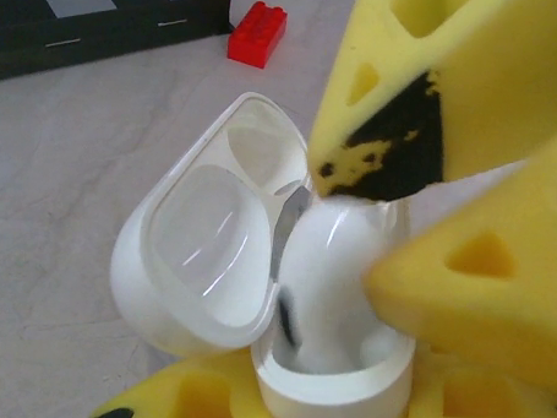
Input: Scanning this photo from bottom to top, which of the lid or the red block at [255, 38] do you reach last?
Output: the red block
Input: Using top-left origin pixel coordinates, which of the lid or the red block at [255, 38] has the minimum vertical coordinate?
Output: the red block
